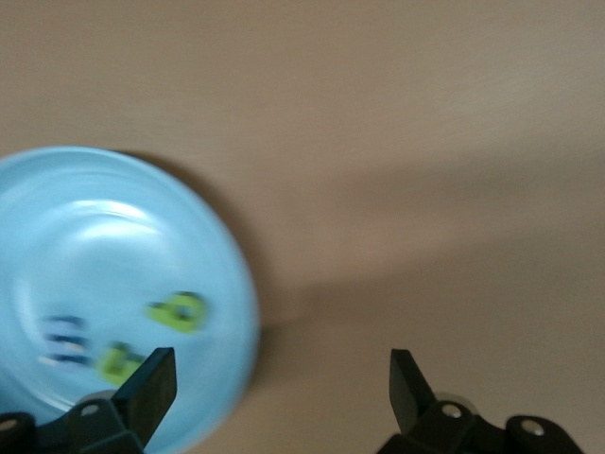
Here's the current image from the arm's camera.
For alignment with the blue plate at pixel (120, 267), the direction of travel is left.
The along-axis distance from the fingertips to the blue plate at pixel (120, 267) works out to 7.3 centimeters.
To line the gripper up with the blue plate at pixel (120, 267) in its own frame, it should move 10.9 centimeters left and 3.3 centimeters up.
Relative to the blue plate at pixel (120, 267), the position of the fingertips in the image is lower.
